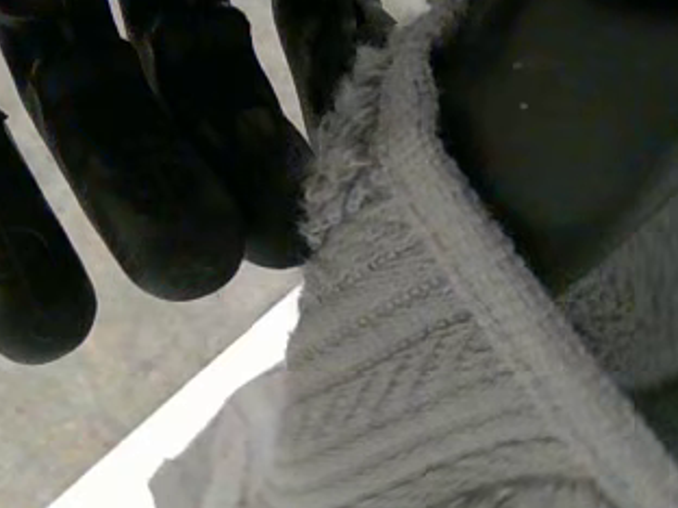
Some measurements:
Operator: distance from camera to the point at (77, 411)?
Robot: 60.3 centimetres
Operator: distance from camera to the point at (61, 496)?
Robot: 59.6 centimetres
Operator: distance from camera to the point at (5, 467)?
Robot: 58.8 centimetres
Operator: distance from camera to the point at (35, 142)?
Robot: 58.8 centimetres
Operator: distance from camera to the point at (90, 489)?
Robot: 57.1 centimetres
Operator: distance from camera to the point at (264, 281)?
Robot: 64.6 centimetres
